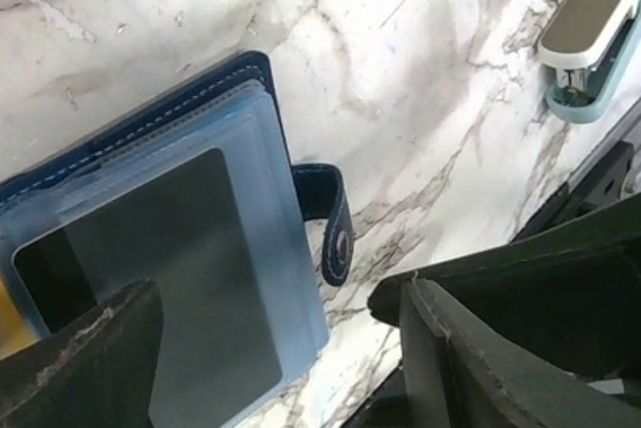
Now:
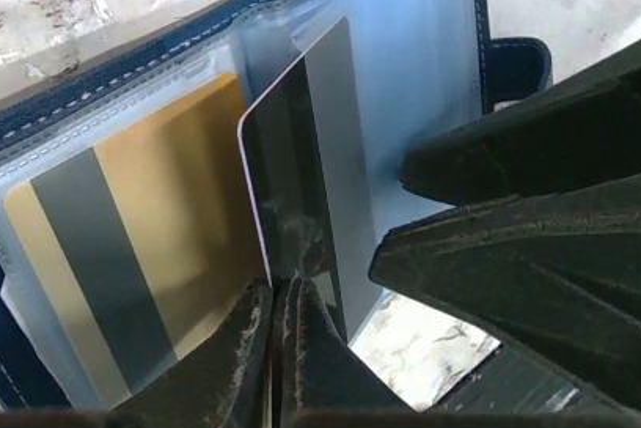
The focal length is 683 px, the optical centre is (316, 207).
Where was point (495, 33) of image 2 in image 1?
[298, 160]
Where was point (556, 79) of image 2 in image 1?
[369, 186]
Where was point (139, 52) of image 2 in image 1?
out of view
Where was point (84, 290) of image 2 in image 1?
out of view
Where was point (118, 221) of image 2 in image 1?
out of view
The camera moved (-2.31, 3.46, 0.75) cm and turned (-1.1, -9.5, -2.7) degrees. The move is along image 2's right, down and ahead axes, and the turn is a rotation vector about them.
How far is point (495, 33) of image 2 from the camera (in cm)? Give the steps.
Same point in image 1: (298, 160)
Lens distortion: small
Without the rotation = (298, 160) rotated by (1.1, 9.5, 2.7) degrees = (414, 148)
Parallax in y = 148 - 33 = 115 px
Pixels from centre = 148 - 207 = -59 px
Depth = (focal length × move down - pixels from centre × move ahead) / parallax = (683 × 3.46 - (-59) × 0.75) / 115 = (2363.18 - (-44.25)) / 115 = 2407.43 / 115 = 20.9 cm
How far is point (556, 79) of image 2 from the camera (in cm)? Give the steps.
Same point in image 1: (369, 186)
Lens distortion: small
Without the rotation = (369, 186) rotated by (1.1, 9.5, 2.7) degrees = (487, 177)
Parallax in y = 177 - 79 = 98 px
Pixels from centre = 177 - 207 = -30 px
Depth = (focal length × move down - pixels from centre × move ahead) / parallax = (683 × 3.46 - (-30) × 0.75) / 98 = (2363.18 - (-22.5)) / 98 = 2385.68 / 98 = 24.3 cm
